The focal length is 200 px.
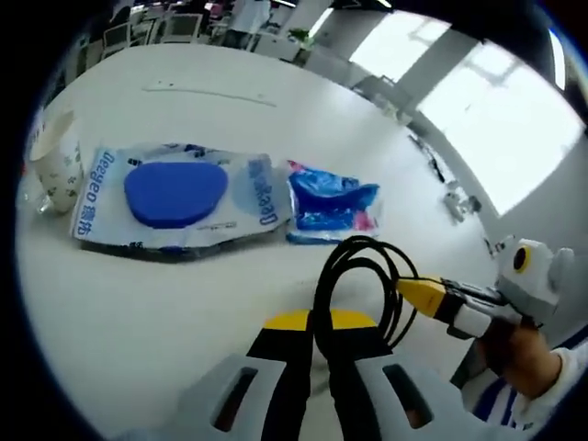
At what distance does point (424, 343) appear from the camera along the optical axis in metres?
0.203

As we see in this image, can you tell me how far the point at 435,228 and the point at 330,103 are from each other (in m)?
0.469

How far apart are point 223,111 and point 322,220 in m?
0.235

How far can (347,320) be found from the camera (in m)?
0.087

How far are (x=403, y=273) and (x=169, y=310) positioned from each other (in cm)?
27.9

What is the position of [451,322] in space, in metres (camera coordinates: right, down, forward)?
(0.113, 0.078, 0.114)

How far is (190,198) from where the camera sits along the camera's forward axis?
14.6 cm

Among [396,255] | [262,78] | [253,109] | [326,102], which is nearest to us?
[396,255]

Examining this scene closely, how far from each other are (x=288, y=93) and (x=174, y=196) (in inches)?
16.37

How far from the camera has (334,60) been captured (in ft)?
4.418

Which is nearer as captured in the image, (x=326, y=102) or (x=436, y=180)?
(x=326, y=102)

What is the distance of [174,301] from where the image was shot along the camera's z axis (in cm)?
10.9

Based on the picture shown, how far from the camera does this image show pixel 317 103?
0.455m

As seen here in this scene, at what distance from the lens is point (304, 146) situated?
295 millimetres

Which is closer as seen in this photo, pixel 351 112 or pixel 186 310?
pixel 186 310

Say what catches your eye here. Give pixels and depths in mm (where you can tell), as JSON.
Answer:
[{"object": "paper cup", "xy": [50, 170]}, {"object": "blue tissue pack", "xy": [326, 197], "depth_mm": 215}, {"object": "white table", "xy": [183, 100], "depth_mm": 217}, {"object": "coiled black cable", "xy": [354, 285]}, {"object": "blue disc", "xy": [175, 194], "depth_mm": 139}]

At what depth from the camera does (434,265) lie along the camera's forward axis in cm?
31.6

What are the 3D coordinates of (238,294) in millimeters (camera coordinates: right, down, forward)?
(-59, 53, 139)
